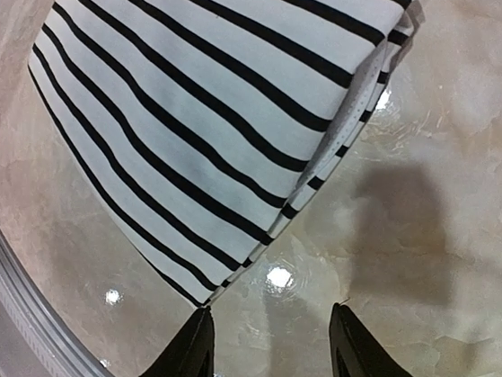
Query: What is the distance between the camera and the black-and-white striped garment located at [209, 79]? (Unit: millimeters) Number only.
Result: 127
Query: For the fingers to point straight at the black-and-white striped garment, how much horizontal and vertical travel is needed? (Unit: millimeters) Number only. Positive means right and down.
Result: (-26, -66)
